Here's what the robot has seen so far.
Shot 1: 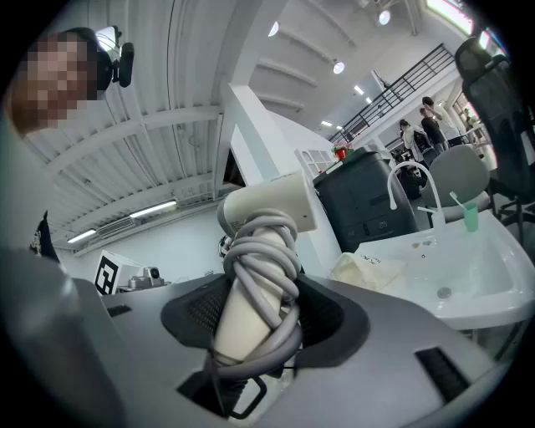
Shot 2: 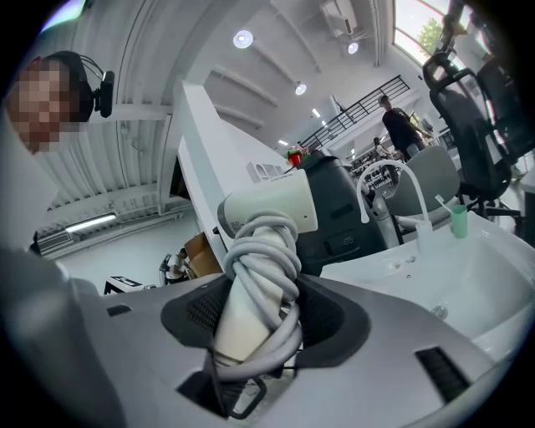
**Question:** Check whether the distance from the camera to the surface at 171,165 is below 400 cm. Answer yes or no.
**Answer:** yes

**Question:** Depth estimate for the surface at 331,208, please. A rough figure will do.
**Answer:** 61 cm

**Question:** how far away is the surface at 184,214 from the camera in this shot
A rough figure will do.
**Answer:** 376 cm

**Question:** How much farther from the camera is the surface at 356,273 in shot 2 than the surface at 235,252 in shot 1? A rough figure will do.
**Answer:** 33 cm

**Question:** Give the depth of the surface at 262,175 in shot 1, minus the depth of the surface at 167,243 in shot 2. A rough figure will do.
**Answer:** -214 cm

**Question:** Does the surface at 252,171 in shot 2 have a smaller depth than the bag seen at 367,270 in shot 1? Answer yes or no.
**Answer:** no

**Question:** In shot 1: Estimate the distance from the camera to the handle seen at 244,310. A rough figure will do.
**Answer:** 7 cm

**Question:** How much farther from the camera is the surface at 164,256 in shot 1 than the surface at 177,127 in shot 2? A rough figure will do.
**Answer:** 197 cm

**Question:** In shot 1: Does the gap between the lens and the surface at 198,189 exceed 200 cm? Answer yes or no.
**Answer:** yes

